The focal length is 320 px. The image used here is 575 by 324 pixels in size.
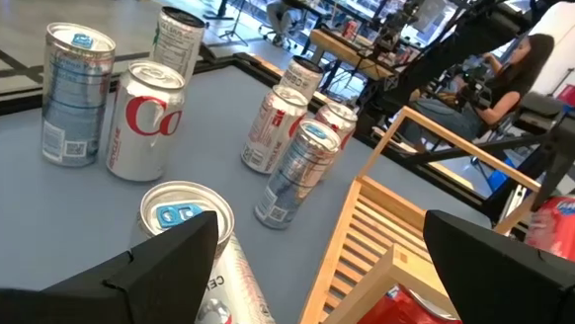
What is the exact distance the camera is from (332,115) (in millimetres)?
475

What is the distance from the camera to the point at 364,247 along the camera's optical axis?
0.440m

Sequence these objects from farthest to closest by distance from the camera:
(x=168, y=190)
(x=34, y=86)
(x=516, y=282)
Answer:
(x=34, y=86), (x=168, y=190), (x=516, y=282)

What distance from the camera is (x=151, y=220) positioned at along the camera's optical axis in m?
0.170

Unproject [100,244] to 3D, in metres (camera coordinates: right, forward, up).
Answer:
(-0.166, 0.282, -0.073)

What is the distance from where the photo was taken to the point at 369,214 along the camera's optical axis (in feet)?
1.678

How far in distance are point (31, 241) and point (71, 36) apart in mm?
180

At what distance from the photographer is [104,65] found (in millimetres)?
301

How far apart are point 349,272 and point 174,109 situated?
0.275m

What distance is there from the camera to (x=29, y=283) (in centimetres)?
23.0

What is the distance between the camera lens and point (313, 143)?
0.340m

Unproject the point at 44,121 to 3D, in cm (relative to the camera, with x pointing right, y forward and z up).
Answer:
(-24.0, 31.7, 4.0)

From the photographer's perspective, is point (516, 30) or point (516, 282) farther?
point (516, 30)

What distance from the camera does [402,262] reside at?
0.567 ft

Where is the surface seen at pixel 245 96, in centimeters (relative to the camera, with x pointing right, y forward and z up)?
(-9.3, 71.1, 14.4)

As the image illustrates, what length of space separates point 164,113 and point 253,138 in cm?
16.0

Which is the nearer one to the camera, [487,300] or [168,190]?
[487,300]

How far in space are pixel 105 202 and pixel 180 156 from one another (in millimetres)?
128

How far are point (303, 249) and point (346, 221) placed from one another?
84mm

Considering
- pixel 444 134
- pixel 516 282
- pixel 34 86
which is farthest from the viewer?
pixel 444 134

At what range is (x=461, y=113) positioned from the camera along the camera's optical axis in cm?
179.9

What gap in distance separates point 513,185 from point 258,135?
0.597 meters

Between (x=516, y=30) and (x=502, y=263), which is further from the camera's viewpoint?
(x=516, y=30)
